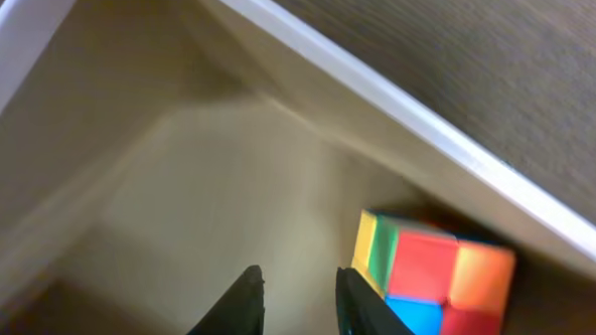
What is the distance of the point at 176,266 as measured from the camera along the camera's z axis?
0.17 metres

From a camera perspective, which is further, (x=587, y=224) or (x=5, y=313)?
(x=587, y=224)

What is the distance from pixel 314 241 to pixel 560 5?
19.3 cm

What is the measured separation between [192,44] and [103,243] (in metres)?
0.11

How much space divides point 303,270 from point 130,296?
9.0 centimetres

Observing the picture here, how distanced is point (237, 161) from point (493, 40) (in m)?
0.16

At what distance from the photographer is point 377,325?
0.200 ft

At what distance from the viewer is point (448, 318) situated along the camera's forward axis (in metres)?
0.13

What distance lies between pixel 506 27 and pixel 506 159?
0.242 ft

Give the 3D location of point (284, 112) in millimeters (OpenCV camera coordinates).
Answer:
(-7, -29, 170)

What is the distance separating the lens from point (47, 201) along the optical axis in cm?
16.4

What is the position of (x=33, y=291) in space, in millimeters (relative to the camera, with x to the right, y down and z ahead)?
(-132, 62, 165)

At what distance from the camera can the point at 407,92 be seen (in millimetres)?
175

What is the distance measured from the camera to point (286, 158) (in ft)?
0.56

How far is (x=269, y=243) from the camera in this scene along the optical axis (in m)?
0.17

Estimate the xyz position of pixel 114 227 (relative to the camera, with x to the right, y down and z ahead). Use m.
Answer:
(-0.094, 0.031, 0.167)

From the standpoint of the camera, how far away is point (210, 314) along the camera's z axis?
6.5 cm

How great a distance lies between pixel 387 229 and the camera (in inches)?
5.59

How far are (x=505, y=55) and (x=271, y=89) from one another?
5.22 inches
